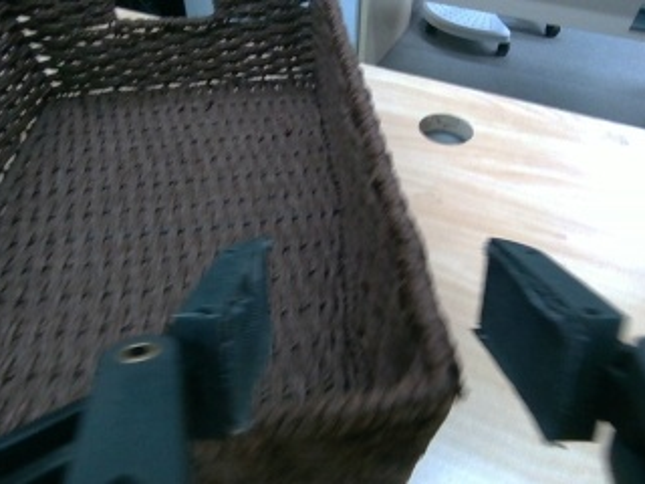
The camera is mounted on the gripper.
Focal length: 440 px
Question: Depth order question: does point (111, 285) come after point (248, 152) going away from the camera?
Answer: no

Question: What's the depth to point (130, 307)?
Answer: It's about 251 mm away.

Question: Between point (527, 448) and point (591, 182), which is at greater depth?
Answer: The farther one is point (591, 182).

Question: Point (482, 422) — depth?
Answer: Around 221 mm.

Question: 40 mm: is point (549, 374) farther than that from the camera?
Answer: yes

